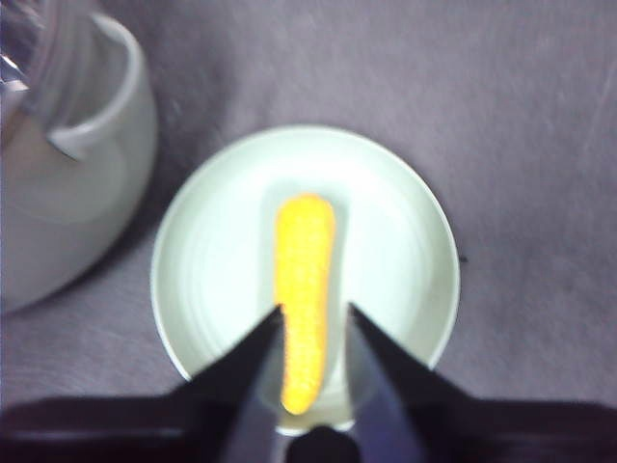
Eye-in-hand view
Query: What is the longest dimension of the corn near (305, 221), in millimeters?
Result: about 136 millimeters
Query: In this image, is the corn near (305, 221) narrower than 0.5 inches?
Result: no
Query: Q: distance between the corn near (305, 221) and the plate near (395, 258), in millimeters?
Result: about 74 millimeters
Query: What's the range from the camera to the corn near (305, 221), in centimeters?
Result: about 28 centimeters
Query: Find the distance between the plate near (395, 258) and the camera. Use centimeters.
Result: about 31 centimeters
